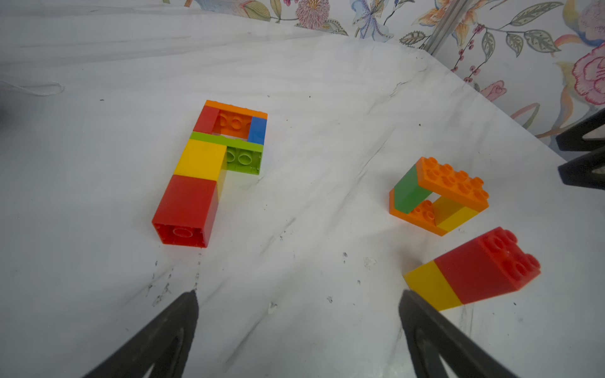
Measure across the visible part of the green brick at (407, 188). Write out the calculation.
Actual span ≈ 3.0 cm
Endpoints: (399, 181), (422, 201)
Span in the image = √((422 − 399)² + (201 − 181)²) = 30 px
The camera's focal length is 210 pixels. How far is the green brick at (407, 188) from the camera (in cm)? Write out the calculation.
Distance from the camera = focal length × actual span ÷ span in the image = 210 × 3.0 ÷ 30 = 21.0 cm
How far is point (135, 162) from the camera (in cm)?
19.0
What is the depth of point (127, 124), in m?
0.213
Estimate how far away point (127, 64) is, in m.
0.268
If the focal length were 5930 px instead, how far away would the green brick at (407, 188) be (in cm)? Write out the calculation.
Distance from the camera = focal length × actual span ÷ span in the image = 5930 × 3.0 ÷ 30 = 593.0 cm
